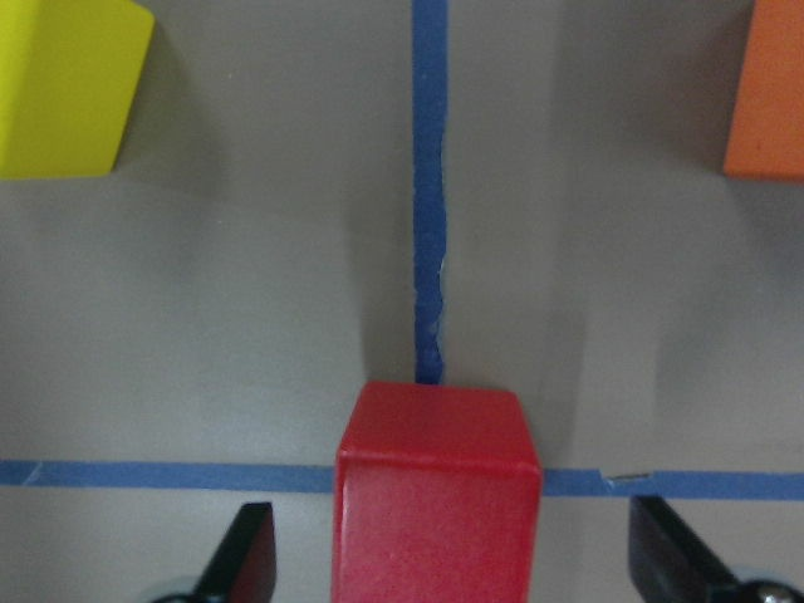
The gap from the gripper tips to the yellow block located at <70, 53> is around 0.148 meters.
